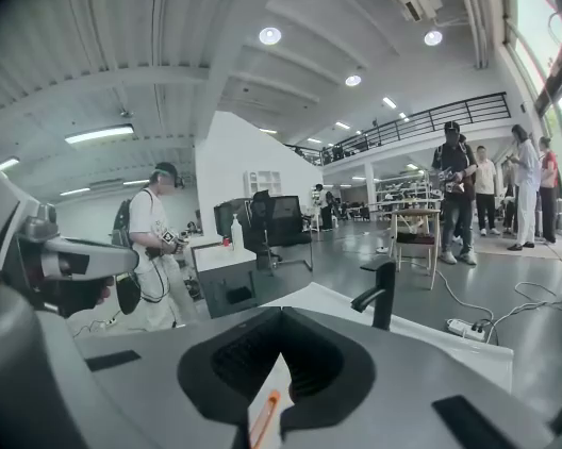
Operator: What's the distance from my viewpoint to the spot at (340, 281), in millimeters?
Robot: Close to 1529 mm.
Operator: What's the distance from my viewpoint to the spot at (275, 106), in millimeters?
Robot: Close to 6243 mm.
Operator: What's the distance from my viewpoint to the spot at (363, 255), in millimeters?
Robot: Close to 2134 mm.
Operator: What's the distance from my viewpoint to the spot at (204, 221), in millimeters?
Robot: Close to 2920 mm.
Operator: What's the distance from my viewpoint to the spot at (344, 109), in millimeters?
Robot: Close to 5262 mm.
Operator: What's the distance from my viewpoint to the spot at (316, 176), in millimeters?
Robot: Close to 5021 mm.
